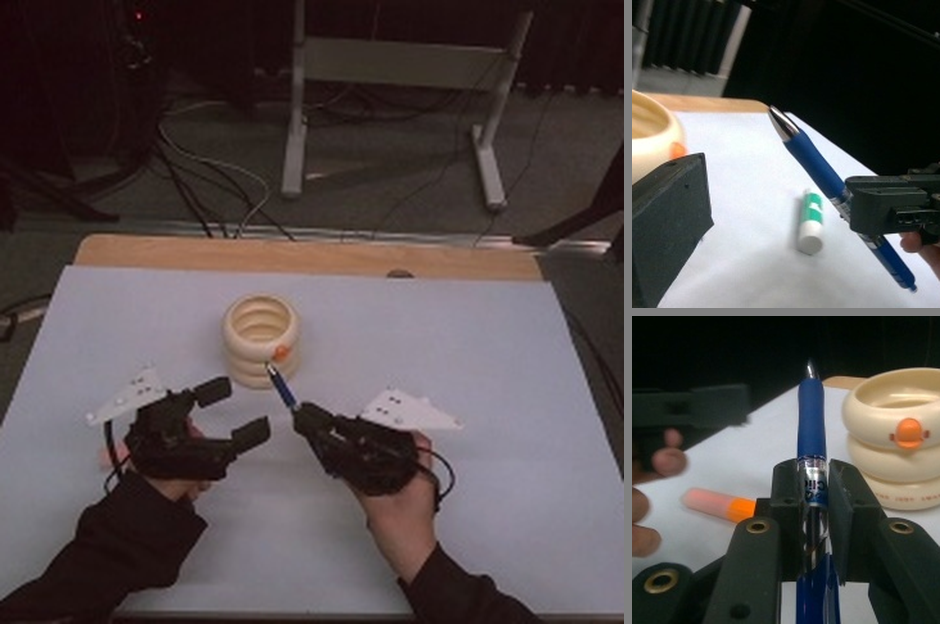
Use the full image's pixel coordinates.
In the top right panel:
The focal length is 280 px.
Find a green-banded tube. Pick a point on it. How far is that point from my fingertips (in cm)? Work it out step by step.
Where the fingertips would meet: at (841, 172), depth ~ 11.4 cm
Green-banded tube: at (811, 220), depth ~ 30.5 cm
Forward = object depth - fingertip depth = 30.5 - 11.4 = 19.1 cm
Right of the fingertips ~ -1.7 cm
Down from the fingertips ~ 6.4 cm
Straight-line distance = sqrt(forward**2 + right**2 + down**2) = sqrt(19.1**2 + (-1.7)**2 + 6.4**2) = 20.2 cm
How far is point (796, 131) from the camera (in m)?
0.131
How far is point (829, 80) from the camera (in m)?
1.398
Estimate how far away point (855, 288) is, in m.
0.282
